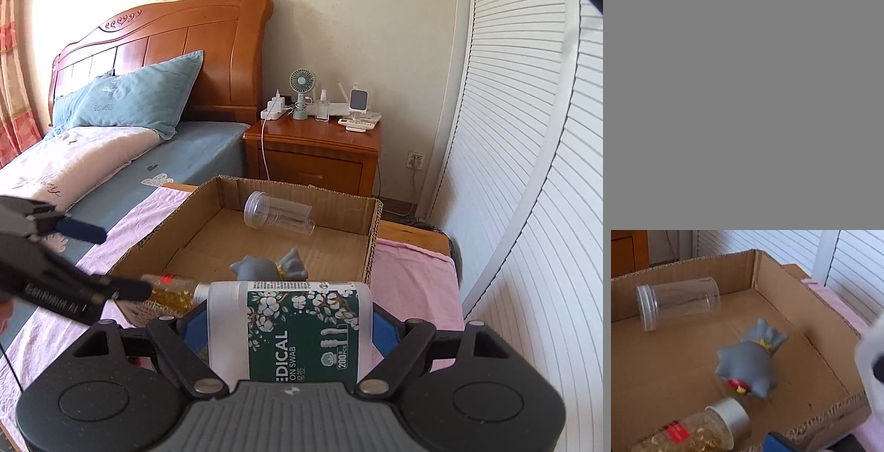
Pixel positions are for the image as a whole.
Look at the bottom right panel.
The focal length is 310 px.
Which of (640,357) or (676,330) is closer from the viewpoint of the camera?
(640,357)

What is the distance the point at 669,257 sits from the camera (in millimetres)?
1403

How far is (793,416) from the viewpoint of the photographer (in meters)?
0.285

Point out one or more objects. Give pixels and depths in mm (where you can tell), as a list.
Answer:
- capsule bottle (692,444): 203 mm
- clear plastic jar (676,303)
- cardboard box (819,419): 207 mm

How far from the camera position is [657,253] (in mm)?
1347

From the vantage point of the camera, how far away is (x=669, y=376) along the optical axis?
29.7 centimetres

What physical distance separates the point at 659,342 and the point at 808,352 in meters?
0.171

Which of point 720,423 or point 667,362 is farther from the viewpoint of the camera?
point 667,362

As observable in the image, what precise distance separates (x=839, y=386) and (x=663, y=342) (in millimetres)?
201

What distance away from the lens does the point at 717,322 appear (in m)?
0.372

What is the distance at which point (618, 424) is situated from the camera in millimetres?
244

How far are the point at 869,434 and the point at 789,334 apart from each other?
15.0 centimetres

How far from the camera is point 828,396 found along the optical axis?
1.011 feet

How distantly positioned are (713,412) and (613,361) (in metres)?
0.142

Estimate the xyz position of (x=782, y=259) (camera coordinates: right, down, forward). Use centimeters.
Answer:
(11.5, -24.5, 90.3)

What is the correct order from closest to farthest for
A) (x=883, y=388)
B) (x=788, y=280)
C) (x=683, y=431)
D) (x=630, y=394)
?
1. (x=883, y=388)
2. (x=683, y=431)
3. (x=630, y=394)
4. (x=788, y=280)

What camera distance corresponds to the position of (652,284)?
0.344 meters

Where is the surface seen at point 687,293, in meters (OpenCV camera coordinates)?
(-0.067, -0.055, 0.340)
